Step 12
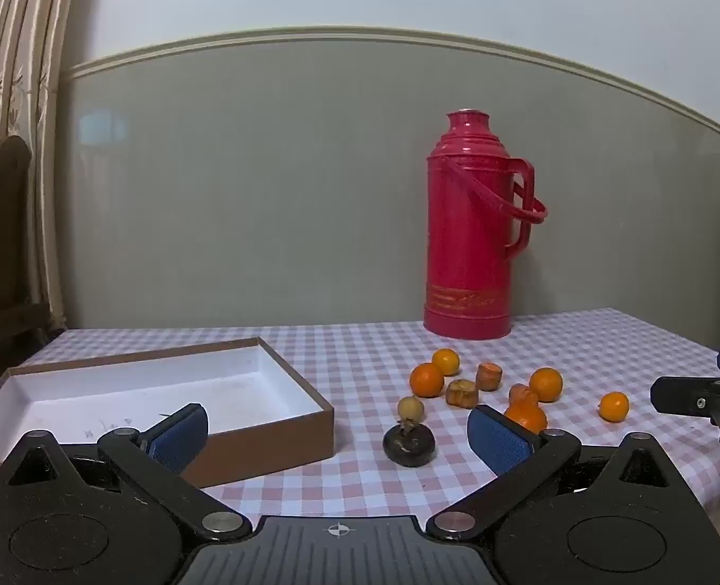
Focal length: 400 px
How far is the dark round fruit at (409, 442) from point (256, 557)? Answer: 26.2 centimeters
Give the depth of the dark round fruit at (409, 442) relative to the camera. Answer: 29.4 centimeters
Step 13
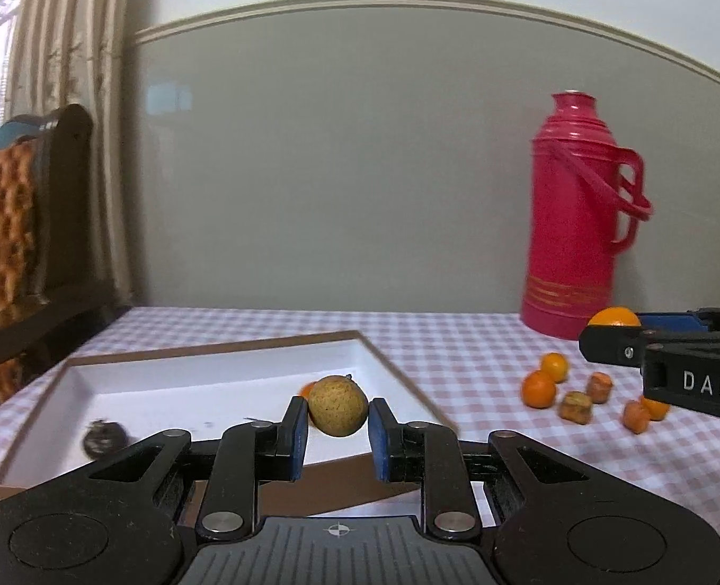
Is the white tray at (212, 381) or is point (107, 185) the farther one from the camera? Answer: point (107, 185)
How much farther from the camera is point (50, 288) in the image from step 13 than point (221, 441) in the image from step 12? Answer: 25.0 centimeters
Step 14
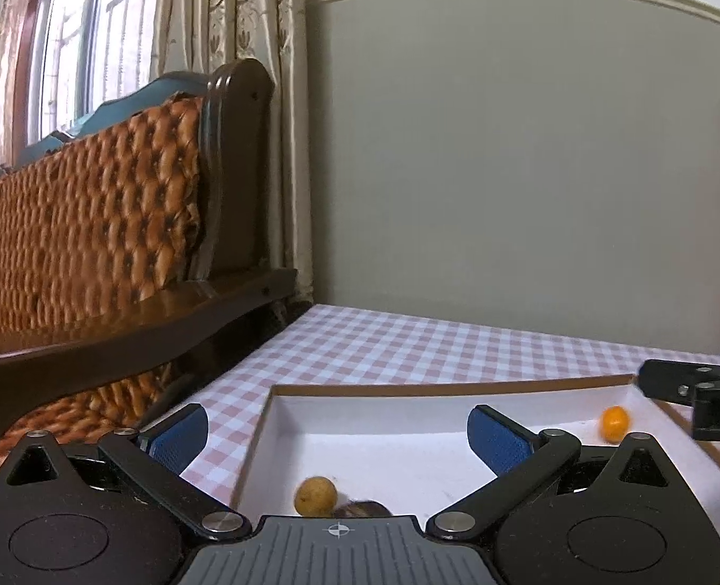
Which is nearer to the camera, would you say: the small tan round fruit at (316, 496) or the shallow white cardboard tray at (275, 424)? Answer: the small tan round fruit
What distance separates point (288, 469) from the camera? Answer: 26.1 centimeters
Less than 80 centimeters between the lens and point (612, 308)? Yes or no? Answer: yes
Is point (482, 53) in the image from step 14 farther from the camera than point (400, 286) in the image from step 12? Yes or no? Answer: no
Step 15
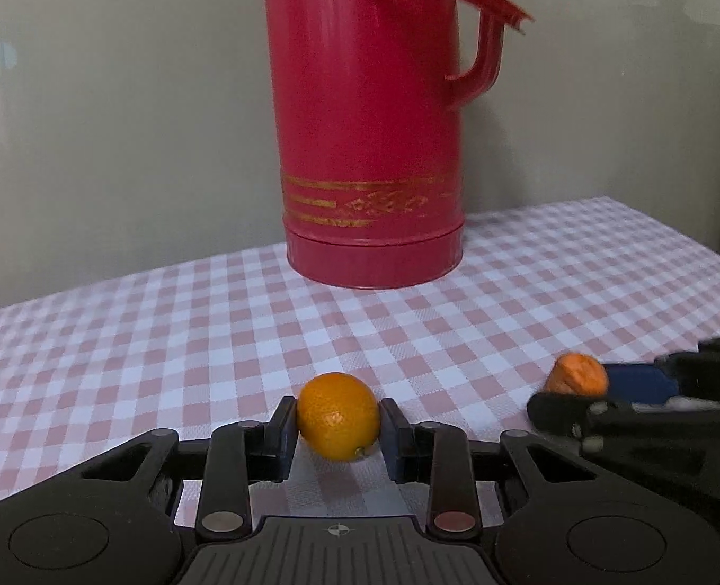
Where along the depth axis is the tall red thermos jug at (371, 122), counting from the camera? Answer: 24.0 centimeters
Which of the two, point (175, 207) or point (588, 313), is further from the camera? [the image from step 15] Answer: point (175, 207)
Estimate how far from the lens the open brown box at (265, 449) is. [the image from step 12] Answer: 27.7 centimeters
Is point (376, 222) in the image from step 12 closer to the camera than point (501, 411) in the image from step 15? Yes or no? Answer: no
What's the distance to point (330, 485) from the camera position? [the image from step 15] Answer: 15.0 centimeters
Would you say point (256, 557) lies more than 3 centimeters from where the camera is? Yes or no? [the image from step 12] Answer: yes
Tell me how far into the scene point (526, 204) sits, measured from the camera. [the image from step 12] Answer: 55.8 centimeters
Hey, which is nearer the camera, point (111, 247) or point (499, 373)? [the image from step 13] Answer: point (499, 373)
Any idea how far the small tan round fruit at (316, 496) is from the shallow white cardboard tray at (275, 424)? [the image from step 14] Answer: 8.5 centimeters
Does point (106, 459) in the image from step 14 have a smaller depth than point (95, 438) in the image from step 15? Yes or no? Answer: yes
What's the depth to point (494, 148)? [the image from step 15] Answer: 43.4 centimeters
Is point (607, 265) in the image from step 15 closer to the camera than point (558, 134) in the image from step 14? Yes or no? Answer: yes
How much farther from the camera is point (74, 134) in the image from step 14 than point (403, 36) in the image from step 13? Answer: 14.7 centimeters
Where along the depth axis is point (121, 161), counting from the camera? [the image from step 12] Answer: 63.7 centimeters
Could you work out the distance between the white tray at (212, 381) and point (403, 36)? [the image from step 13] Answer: 61.3 centimeters
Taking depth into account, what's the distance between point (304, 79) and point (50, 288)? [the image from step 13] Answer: 55.6 centimeters
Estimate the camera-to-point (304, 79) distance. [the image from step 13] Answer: 60.3 centimeters
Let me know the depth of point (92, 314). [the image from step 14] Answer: 55.3 centimeters
